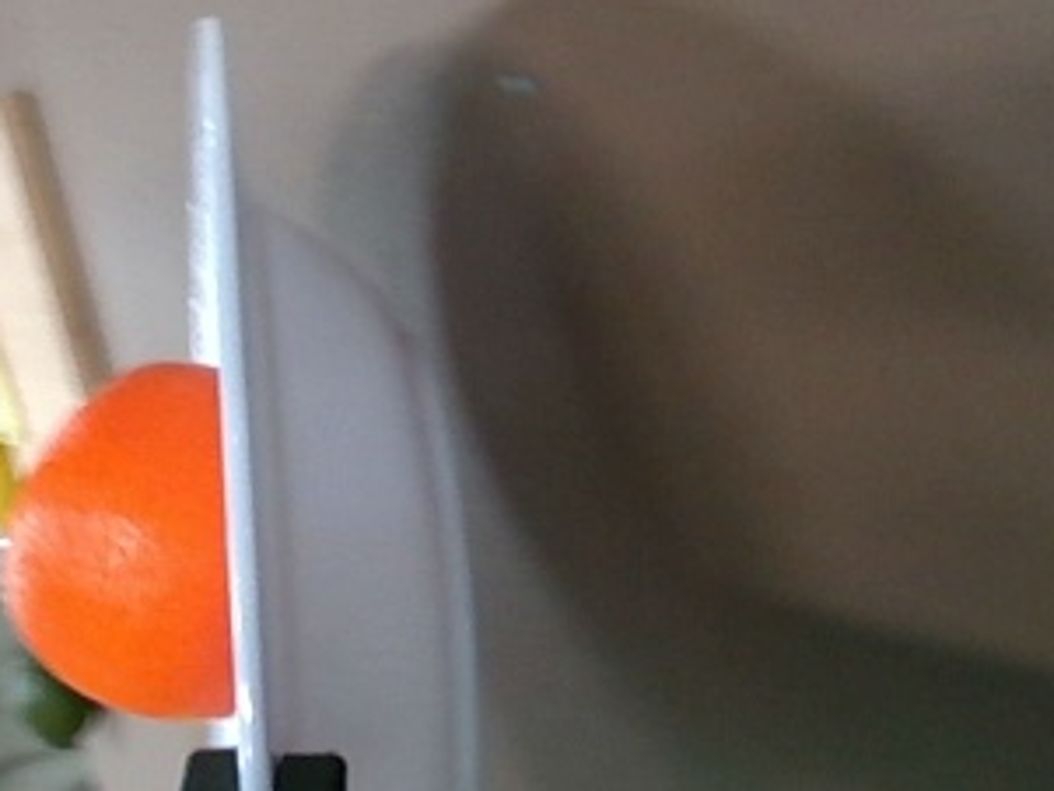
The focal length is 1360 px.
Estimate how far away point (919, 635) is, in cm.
18.5
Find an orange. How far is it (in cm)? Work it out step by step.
Location: (113, 568)
Opposite edges: (106, 388), (120, 710)
Size in the image = √((120 − 106)² + (710 − 388)²) = 322 px
True size ≈ 5.9 cm
Depth = focal length × true size / size in the image = 1360 × 5.9 / 322 = 24.9 cm
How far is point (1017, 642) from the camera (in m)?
0.172
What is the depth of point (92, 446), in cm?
24.3
